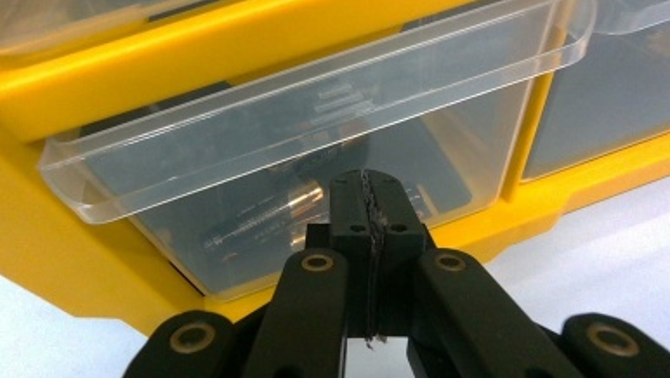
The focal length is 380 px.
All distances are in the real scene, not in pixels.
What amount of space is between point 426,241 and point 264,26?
5.3 centimetres

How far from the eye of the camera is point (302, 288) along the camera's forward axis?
0.212 feet

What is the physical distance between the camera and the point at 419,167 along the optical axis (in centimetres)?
11.2

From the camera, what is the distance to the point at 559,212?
0.142 metres

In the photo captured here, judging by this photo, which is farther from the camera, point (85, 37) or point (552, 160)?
point (552, 160)

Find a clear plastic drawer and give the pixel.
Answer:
(306, 156)

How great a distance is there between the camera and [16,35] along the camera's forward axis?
0.202 feet

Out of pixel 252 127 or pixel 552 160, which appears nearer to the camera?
pixel 252 127

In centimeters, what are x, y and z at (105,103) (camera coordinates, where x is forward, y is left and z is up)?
(6.8, 4.2, 1.6)

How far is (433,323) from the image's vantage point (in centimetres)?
6.3

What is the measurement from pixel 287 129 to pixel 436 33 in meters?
0.037

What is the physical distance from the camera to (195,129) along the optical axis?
2.95 inches

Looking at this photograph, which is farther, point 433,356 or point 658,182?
point 658,182

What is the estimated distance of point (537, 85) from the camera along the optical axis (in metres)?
0.105

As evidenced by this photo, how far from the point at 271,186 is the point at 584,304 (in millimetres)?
121

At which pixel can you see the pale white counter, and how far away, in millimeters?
[618, 234], 153 millimeters

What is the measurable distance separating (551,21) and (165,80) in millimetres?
82

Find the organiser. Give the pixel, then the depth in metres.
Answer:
(28,198), 0.070 metres

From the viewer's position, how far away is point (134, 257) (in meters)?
0.097

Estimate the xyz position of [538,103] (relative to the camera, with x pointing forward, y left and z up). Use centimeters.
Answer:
(10.9, -5.8, 2.5)
